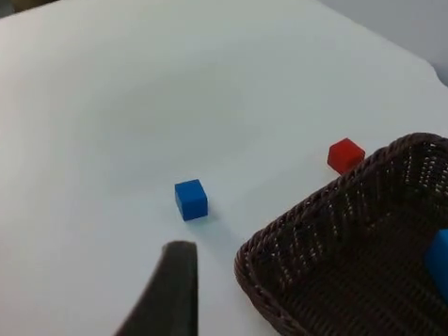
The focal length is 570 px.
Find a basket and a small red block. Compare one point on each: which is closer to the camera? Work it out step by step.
Basket: pixel (334, 267), depth ≈ 54.6 cm
Small red block: pixel (345, 156), depth ≈ 64.1 cm
Depths: 54.6 < 64.1
Closer: basket
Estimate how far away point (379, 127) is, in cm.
72.4
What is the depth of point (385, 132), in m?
0.72
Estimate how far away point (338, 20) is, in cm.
92.1
